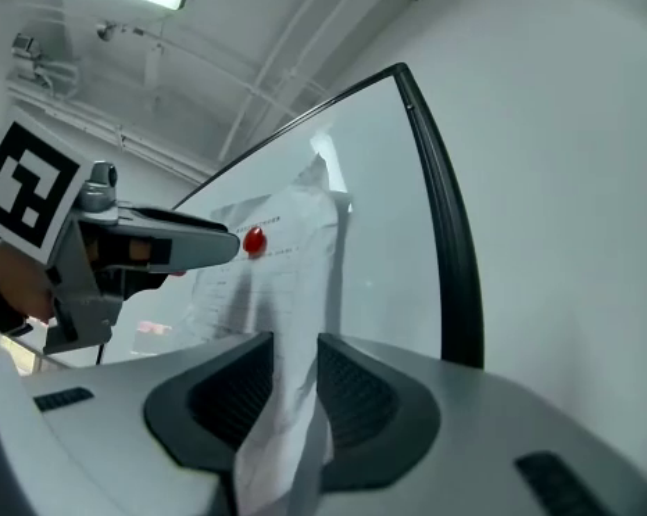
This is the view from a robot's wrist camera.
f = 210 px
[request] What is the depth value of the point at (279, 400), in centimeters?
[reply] 13.3cm
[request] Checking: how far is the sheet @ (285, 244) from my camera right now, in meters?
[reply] 0.192m
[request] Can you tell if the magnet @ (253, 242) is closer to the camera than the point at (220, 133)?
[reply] yes
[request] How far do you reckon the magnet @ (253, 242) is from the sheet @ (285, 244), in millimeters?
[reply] 43mm
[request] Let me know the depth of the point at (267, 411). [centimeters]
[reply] 13.3cm
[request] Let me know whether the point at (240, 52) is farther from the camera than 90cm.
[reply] yes
